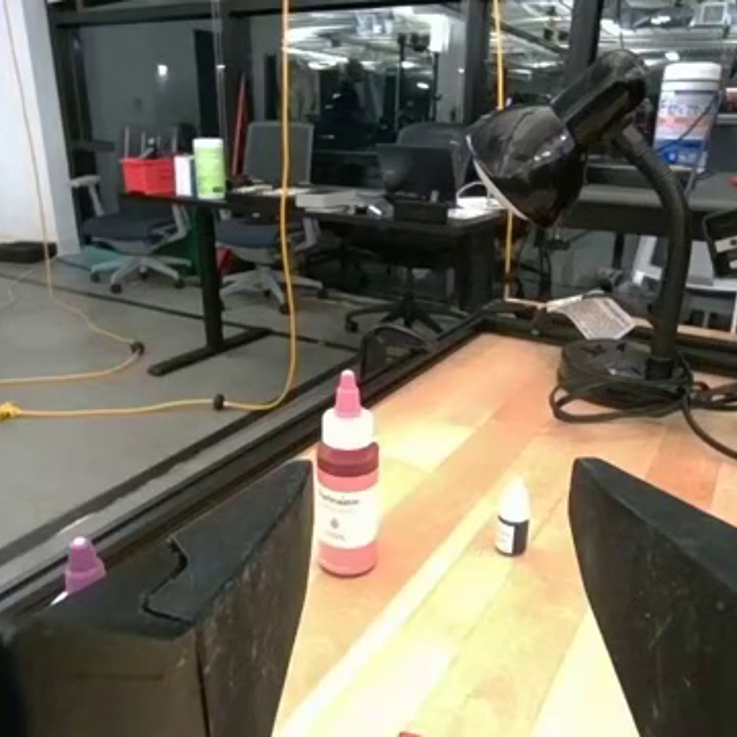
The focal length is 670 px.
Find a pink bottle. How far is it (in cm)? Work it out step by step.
Position in the image: (349, 449)
Endpoints: (347, 371), (347, 576)
Span in the image = 576 - 371 = 205 px
Actual span ≈ 11.9 cm
Distance = focal length · actual span / span in the image = 670 · 11.9 / 205 = 38.9 cm
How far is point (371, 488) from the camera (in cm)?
36.9
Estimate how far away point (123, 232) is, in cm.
419.7
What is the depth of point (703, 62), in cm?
131.1
